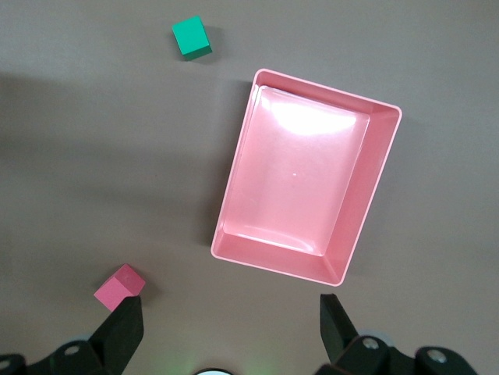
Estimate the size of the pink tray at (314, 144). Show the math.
True size ≈ 32.4 cm
Edges: (278, 272), (330, 88)
Size in the image = sqrt((330 - 278)^2 + (272 - 88)^2) = 191 px
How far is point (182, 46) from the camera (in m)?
0.499
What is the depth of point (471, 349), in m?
0.678
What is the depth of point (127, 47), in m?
0.543
